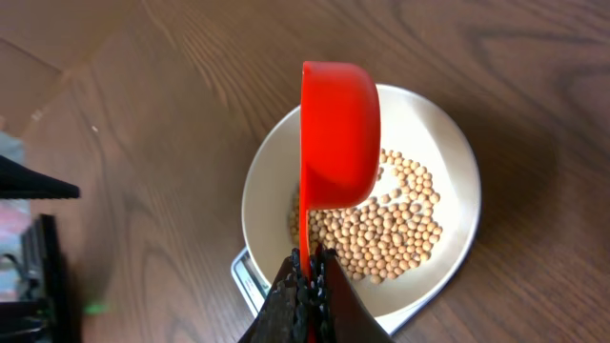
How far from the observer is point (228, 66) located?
47.8 centimetres

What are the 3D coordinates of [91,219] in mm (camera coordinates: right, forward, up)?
(-352, 512, -83)

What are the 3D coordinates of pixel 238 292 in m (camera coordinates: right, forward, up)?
(-0.070, 0.339, -0.134)

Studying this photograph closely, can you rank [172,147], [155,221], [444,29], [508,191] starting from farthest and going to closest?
1. [172,147]
2. [155,221]
3. [444,29]
4. [508,191]

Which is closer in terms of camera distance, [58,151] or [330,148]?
[330,148]

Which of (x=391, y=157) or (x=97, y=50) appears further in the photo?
(x=97, y=50)

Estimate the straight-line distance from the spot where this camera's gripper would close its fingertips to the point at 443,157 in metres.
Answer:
0.147

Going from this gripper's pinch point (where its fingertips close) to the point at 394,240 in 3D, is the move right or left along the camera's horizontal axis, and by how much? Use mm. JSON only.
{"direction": "right", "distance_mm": 71}

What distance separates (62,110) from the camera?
2.293 feet

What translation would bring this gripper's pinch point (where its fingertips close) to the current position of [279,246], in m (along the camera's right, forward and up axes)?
(-0.018, 0.161, -0.028)

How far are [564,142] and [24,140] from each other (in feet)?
3.343

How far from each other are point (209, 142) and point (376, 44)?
25.7cm

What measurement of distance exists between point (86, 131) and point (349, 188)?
692 millimetres

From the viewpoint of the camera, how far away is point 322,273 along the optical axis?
3.11 inches

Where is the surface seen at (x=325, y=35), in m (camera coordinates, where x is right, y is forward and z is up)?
(0.031, 0.409, 0.178)

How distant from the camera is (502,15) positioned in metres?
0.309

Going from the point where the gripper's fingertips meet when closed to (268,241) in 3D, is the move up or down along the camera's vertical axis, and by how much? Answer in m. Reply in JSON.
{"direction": "down", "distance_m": 0.023}

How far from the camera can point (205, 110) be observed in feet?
1.534

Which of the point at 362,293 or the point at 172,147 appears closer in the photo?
the point at 362,293

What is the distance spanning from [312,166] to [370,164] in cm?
1.9

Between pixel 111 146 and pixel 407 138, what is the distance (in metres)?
0.533

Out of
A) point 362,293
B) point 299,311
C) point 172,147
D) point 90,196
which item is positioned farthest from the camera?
point 90,196

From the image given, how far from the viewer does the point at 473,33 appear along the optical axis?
0.317 metres

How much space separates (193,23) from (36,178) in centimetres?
43.9

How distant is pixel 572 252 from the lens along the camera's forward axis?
22.6 centimetres

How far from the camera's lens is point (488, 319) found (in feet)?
0.770

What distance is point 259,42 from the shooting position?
0.465 m
